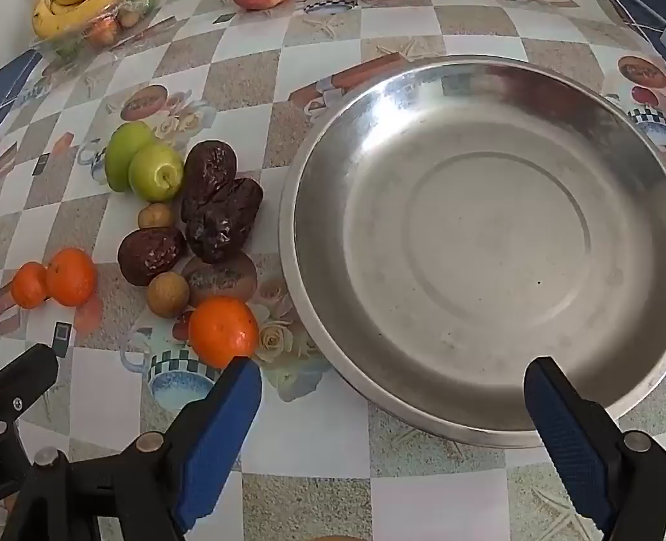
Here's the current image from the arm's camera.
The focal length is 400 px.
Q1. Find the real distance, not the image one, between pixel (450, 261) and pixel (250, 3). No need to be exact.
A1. around 13 inches

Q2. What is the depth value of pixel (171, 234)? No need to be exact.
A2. around 9 inches

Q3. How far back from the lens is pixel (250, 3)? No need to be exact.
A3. around 13 inches

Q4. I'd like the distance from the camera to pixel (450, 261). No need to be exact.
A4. around 8 inches

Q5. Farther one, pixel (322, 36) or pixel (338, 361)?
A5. pixel (322, 36)

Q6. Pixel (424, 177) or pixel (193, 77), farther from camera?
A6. pixel (193, 77)

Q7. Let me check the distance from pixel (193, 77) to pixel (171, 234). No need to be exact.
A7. around 7 inches

